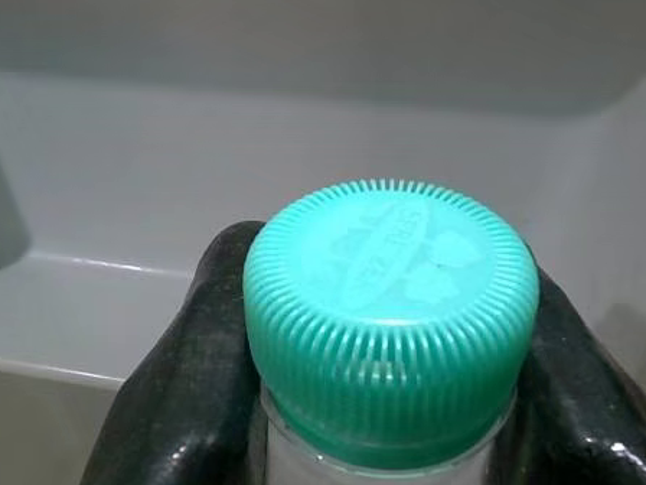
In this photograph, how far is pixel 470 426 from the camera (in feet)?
0.20

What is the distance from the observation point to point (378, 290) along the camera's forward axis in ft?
0.20

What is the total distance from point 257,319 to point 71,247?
272 mm

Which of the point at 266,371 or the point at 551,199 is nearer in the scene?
the point at 266,371

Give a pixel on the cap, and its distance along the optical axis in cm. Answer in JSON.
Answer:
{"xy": [392, 313], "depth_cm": 5.8}

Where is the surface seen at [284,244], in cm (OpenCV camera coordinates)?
(-0.4, 0.0, 6.6)

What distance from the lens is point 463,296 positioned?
0.06 metres

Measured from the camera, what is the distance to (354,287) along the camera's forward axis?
0.199 feet

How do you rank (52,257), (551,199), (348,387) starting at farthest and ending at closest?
(52,257)
(551,199)
(348,387)

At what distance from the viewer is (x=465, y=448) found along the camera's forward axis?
0.211ft

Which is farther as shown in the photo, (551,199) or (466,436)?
(551,199)

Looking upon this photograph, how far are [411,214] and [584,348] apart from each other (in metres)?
0.02

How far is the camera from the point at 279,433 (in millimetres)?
66

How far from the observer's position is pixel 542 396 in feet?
0.20

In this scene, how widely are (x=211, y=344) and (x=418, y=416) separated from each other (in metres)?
0.02

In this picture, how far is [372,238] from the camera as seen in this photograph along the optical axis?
66 millimetres

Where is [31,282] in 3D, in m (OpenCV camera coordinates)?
(-0.152, 0.021, 0.306)

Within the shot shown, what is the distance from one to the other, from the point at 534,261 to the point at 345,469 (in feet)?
0.10
